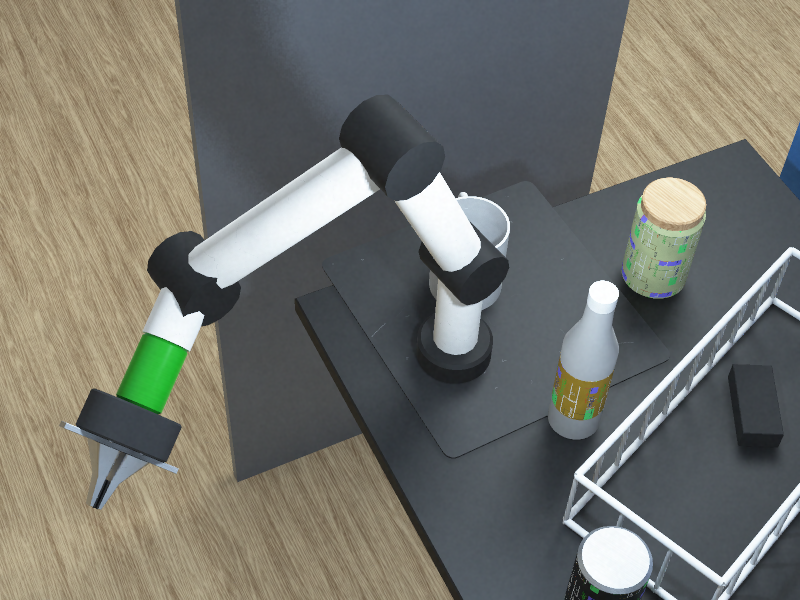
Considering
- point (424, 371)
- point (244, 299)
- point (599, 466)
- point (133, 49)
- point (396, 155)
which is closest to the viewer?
point (396, 155)

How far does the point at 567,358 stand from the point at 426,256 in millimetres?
186

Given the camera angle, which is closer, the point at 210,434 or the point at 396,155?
the point at 396,155

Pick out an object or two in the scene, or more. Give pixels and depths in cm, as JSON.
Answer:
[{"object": "bottle", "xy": [586, 366], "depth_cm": 143.1}, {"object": "jar", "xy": [664, 237], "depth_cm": 157.8}]

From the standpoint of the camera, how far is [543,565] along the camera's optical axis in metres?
1.445

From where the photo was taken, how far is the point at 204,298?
1.362 metres

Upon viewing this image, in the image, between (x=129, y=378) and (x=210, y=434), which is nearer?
(x=129, y=378)

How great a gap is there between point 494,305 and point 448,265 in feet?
0.800

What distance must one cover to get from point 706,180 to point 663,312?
9.35 inches

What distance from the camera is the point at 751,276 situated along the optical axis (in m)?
1.700

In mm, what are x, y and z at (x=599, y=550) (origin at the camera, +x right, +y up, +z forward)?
(196, -246, 1335)

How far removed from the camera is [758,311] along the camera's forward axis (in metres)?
1.654

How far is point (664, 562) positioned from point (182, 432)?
4.626 feet

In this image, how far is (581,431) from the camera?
1528mm

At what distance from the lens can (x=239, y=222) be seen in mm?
1328

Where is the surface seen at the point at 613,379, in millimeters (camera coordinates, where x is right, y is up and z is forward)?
(250, -93, 1593)

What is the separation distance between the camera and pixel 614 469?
151.0cm

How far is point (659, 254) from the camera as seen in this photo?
160.3 cm
